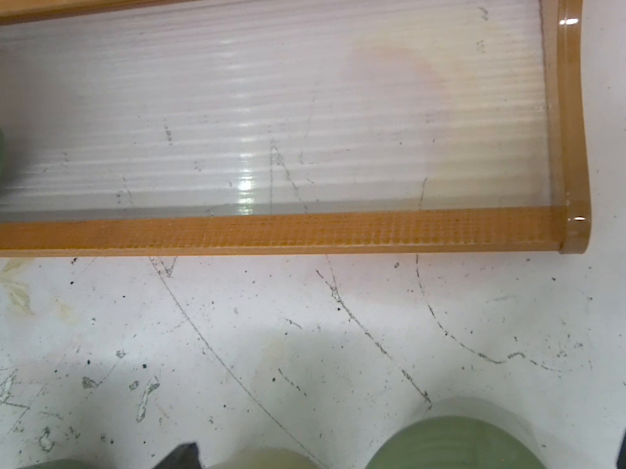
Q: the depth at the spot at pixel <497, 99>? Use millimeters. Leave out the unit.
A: 235
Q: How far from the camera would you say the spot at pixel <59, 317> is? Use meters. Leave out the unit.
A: 0.318
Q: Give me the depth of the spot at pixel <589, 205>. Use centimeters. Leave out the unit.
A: 16.9
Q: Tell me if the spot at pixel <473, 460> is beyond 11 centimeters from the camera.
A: yes
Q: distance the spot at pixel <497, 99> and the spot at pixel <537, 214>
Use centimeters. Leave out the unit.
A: 7.8
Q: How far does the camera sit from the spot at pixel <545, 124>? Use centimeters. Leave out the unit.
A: 22.1
